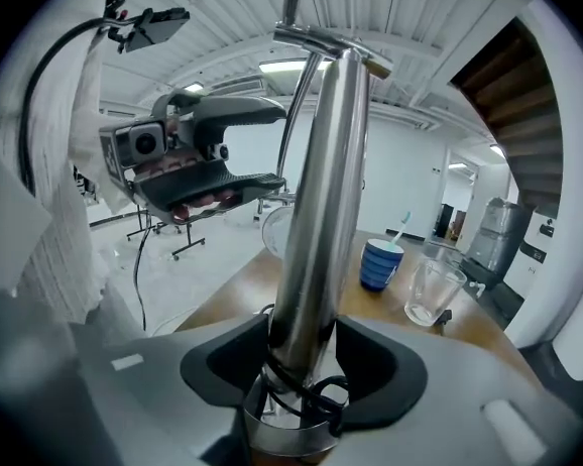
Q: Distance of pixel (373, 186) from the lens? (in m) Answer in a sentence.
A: Pixel (373, 186) sits 2.62m from the camera.
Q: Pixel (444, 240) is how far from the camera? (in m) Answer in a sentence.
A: The camera is separated from pixel (444, 240) by 2.57m.
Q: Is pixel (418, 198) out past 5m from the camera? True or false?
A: False
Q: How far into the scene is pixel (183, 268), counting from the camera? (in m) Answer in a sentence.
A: Pixel (183, 268) is at a depth of 1.70m.
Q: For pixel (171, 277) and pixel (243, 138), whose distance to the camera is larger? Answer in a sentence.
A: Comparing pixel (243, 138) and pixel (171, 277), the more distant object is pixel (243, 138).
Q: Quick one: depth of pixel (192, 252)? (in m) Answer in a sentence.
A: Along the camera's viewing axis, pixel (192, 252) is 2.03m out.
